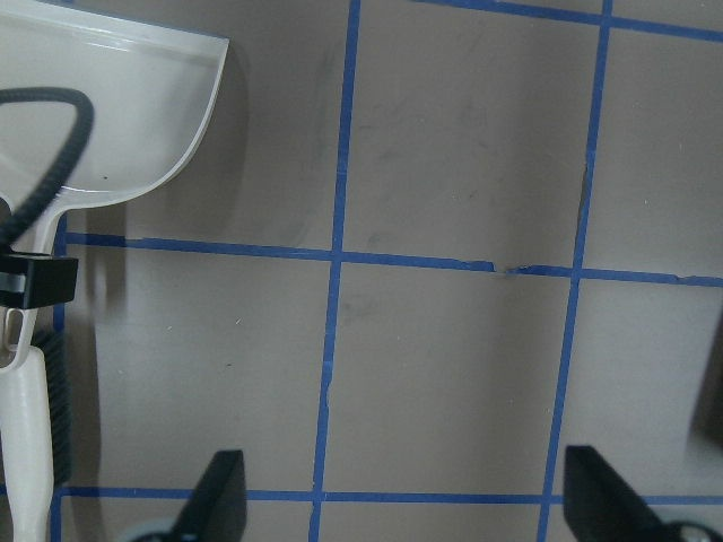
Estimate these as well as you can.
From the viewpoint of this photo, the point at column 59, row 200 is 16.8 inches away.
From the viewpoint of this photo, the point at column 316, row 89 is 18.5 inches away.
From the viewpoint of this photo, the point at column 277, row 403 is 19.7 inches away.
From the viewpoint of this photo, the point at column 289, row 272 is 19.1 inches away.
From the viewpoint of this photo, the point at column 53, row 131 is 17.7 inches away.
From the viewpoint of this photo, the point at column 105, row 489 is 19.3 inches away.
